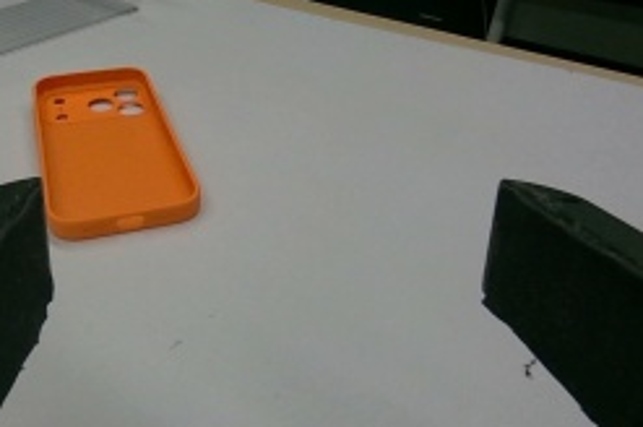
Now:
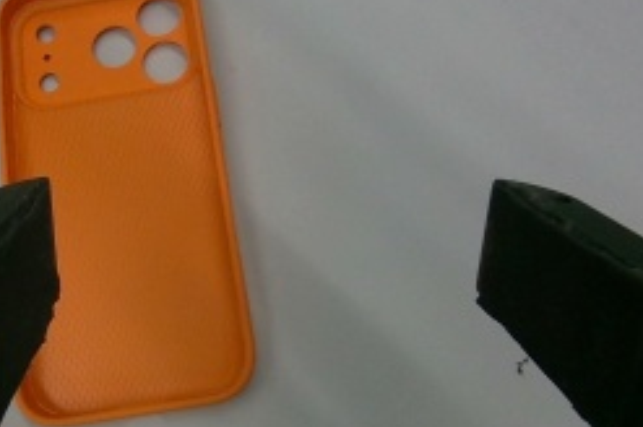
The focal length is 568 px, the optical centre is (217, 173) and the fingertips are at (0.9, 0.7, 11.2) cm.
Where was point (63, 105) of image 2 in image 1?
[70, 123]
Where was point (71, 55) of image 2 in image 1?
[75, 108]
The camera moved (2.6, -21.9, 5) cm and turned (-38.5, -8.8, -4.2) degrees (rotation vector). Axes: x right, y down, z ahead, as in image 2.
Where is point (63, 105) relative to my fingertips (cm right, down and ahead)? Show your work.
Same point in image 1: (70, 123)
Lens distortion: small
Without the rotation = (70, 123) rotated by (38.5, 8.8, 4.2) degrees = (150, -369)
Parallax in y = -369 − 105 = -474 px
Pixels from centre = -369 − 173 = -542 px
Depth = (focal length × move down − pixels from centre × move ahead) ÷ parallax = (568 × (-21.9) − (-542) × 5) ÷ (-474) = (-12439.2 − (-2710)) ÷ (-474) = -9729.2 ÷ (-474) = 20.5 cm
Right of the camera = (x − centre x) × depth ÷ focal length = (63 − 217) × 20.5 ÷ 568 = -5.6 cm
Down from the camera = (y − centre y) × depth ÷ focal length = (105 − 173) × 20.5 ÷ 568 = -2.5 cm
From the fingertips = (right, down, depth) − fingertips = (-5.6, -2.5, 20.5) − (0.9, 0.7, 11.2) = (-6.5, -3.2, 9.3) cm
Between the fingers? no
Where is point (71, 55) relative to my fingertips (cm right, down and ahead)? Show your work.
Same point in image 1: (75, 108)
Lens distortion: small
Without the rotation = (75, 108) rotated by (38.5, 8.8, 4.2) degrees = (155, -397)
Parallax in y = -397 − 55 = -452 px
Pixels from centre = -397 − 173 = -570 px
Depth = (focal length × move down − pixels from centre × move ahead) ÷ parallax = (568 × (-21.9) − (-570) × 5) ÷ (-452) = (-12439.2 − (-2850)) ÷ (-452) = -9589.2 ÷ (-452) = 21.2 cm
Right of the camera = (x − centre x) × depth ÷ focal length = (71 − 217) × 21.2 ÷ 568 = -5.4 cm
Down from the camera = (y − centre y) × depth ÷ focal length = (55 − 173) × 21.2 ÷ 568 = -4.4 cm
From the fingertips = (right, down, depth) − fingertips = (-5.4, -4.4, 21.2) − (0.9, 0.7, 11.2) = (-6.3, -5.1, 10.0) cm
Between the fingers? no
